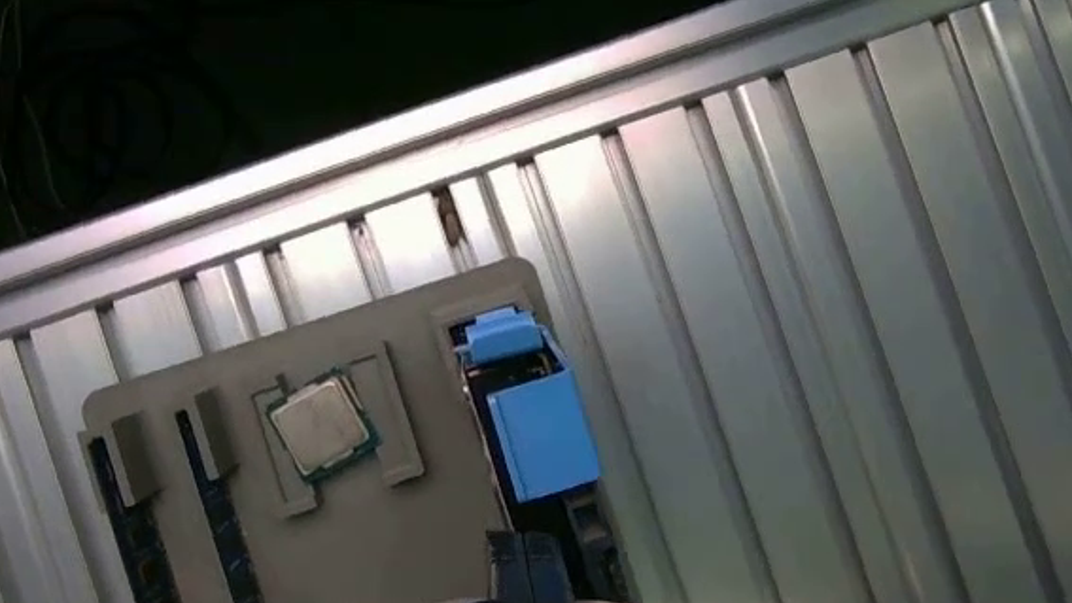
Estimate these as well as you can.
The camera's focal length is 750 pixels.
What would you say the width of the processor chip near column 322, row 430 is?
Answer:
0.034 m
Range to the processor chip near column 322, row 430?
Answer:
0.311 m
